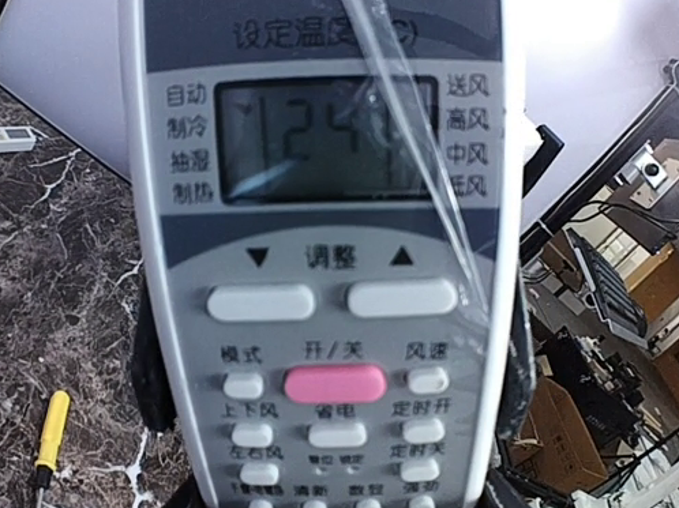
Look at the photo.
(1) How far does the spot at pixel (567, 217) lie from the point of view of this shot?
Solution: 29.4 inches
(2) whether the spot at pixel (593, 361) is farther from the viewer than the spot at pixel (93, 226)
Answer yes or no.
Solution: yes
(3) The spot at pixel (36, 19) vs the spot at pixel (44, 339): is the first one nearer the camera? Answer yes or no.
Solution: no
